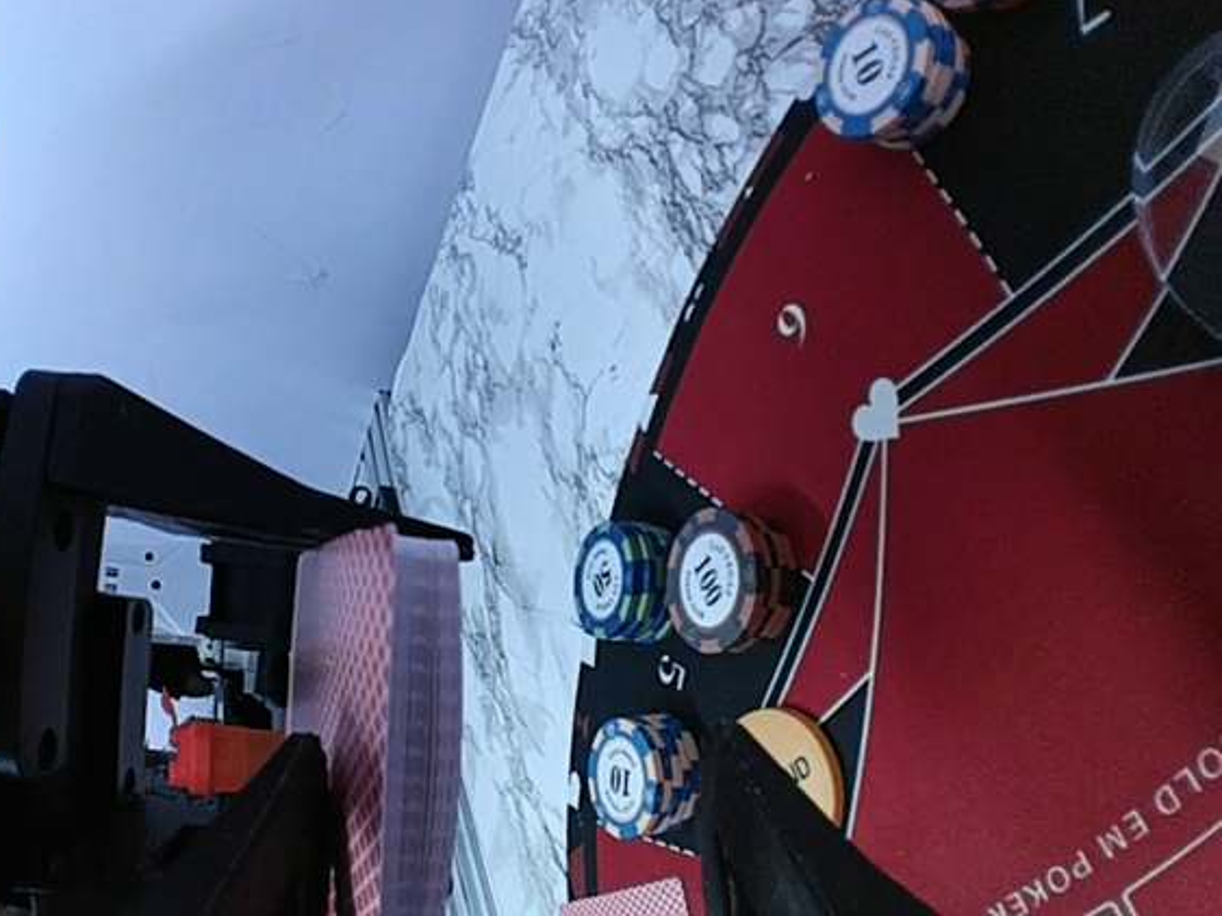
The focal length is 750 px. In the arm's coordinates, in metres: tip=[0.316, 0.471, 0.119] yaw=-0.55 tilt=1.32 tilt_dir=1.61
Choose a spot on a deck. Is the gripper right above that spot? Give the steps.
Deck: pixel (389, 713)
Going straight down, the gripper lands at: (517, 769)
Gap right in the image ≈ 0.002 m
Gap up in the image ≈ 0.007 m
Image right, in the arm's axes = (cos(yaw), sin(yaw)) = (cos(-0.55), sin(-0.55)) = (0.853, -0.523)
Image up, in the arm's axes = (-sin(yaw), cos(yaw)) = (0.523, 0.853)
Move = gap right * image right + gap up * image up = 0.002 * (0.853, -0.523) + 0.007 * (0.523, 0.853) = (0.005, 0.005) m
Target = tip + move = (0.316, 0.471) + (0.005, 0.005) = (0.321, 0.476) m
Distance to move = sqrt(0.005^2 + 0.005^2) = 0.007 m
Lined up (within 0.02 m)? 0.007 < 0.02, so yes
